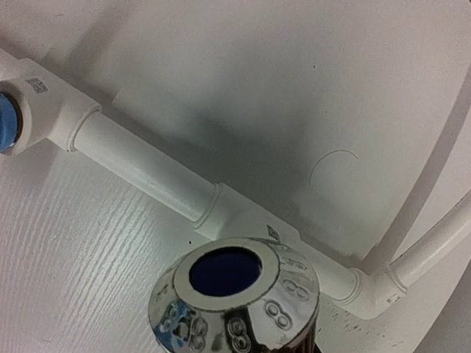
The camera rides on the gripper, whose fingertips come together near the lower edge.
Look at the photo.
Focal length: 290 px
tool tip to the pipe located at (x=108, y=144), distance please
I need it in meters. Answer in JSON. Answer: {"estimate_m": 0.123}
